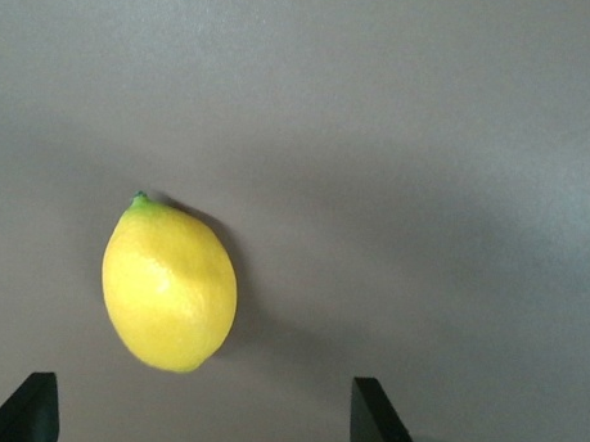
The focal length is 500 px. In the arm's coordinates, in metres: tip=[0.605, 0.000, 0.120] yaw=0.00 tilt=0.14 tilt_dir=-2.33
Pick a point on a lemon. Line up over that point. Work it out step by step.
Lemon: pixel (169, 276)
Going straight down, the gripper lands at: (230, 309)
Gap right in the image ~ -0.026 m
Gap up in the image ~ 0.020 m
Image right, in the arm's axes = (cos(yaw), sin(yaw)) = (cos(0.00), sin(0.00)) = (1.000, 0.000)
Image up, in the arm's axes = (-sin(yaw), cos(yaw)) = (0.000, 1.000)
Move = gap right * image right + gap up * image up = -0.026 * (1.000, 0.000) + 0.020 * (0.000, 1.000) = (-0.026, 0.020) m
Goal = tip + move = (0.605, 0.000) + (-0.026, 0.020) = (0.579, 0.020) m
Length of the move = sqrt((-0.026)**2 + 0.020**2) = 0.033 m
Already lined up (within 0.02 m)? 0.033 >= 0.02, so no
